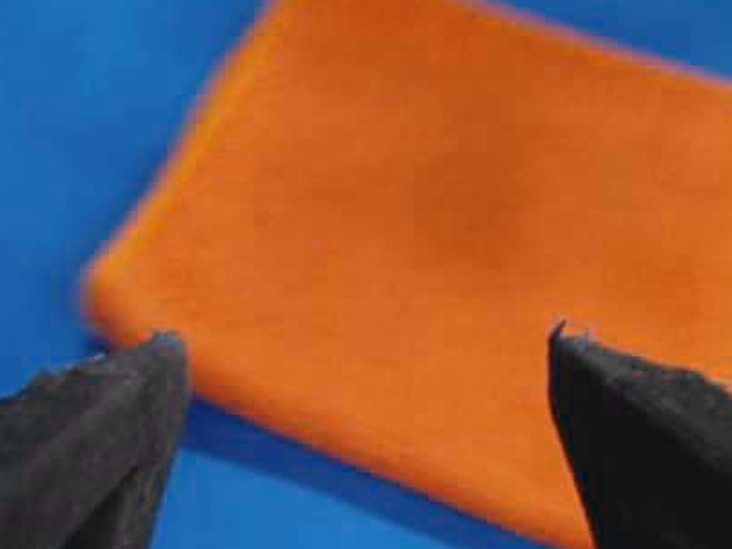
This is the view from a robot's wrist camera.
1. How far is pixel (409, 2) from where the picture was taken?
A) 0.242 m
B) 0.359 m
B
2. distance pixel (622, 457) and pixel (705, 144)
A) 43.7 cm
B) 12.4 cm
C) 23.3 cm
C
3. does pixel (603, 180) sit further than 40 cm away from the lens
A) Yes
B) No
B
